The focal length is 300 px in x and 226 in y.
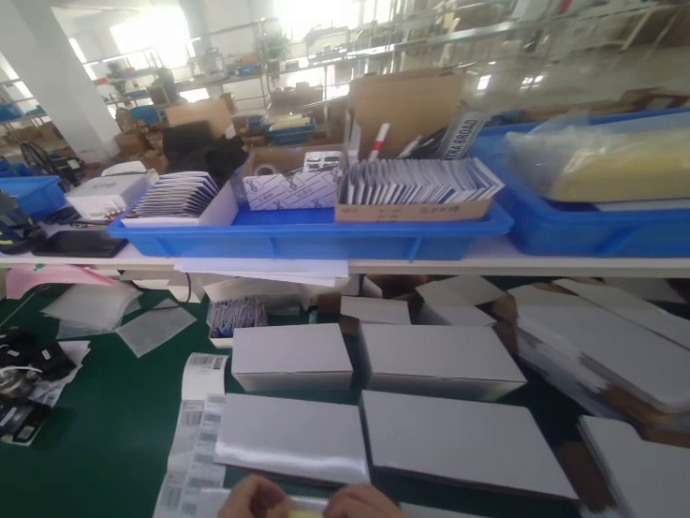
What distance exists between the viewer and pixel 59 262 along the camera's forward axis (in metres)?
0.367

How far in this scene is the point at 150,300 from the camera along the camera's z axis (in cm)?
84.2

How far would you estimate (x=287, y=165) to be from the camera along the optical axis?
0.488 m

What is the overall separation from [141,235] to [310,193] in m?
0.250

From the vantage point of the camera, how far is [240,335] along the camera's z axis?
61.2cm

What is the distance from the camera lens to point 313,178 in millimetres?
417

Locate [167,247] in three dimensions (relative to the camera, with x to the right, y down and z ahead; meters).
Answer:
(-0.226, -0.018, 0.342)

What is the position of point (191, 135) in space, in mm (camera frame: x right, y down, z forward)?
(-234, -265, 413)

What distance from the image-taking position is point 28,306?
78.2 cm

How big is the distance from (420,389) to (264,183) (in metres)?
0.548

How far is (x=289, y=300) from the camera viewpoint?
0.858 metres

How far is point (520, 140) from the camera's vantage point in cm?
45.0

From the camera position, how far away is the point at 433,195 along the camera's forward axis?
30.7cm

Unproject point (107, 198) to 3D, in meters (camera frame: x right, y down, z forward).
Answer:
(-0.374, -0.131, 0.384)

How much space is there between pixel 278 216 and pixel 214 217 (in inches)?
4.46
